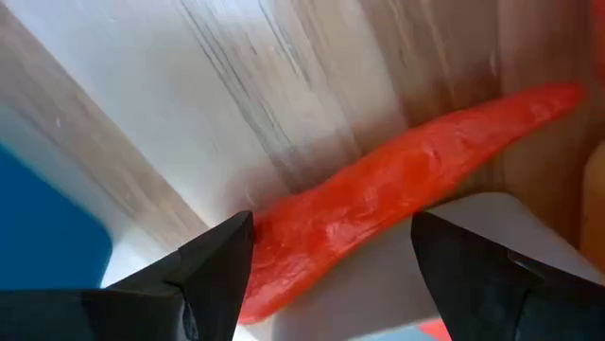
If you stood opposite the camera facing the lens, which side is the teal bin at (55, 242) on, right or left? Right
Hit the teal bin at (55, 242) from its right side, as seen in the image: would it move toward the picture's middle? No
